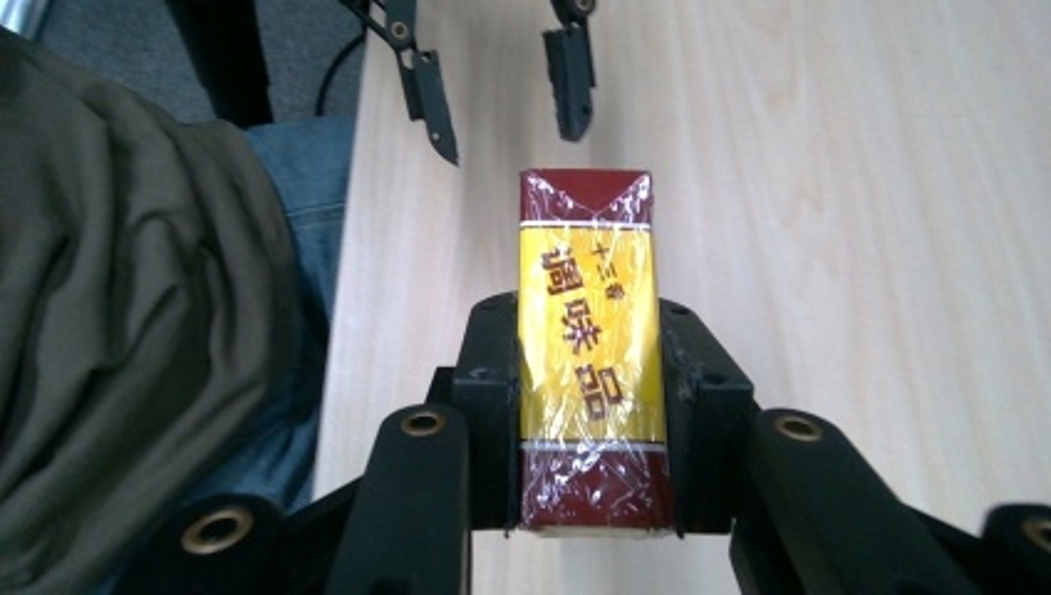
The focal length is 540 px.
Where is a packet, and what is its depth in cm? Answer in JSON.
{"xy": [596, 487], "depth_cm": 7.8}
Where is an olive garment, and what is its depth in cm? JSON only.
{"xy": [147, 266], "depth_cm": 29.0}
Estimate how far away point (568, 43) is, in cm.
19.4
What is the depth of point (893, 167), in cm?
31.2
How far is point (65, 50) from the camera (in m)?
1.072
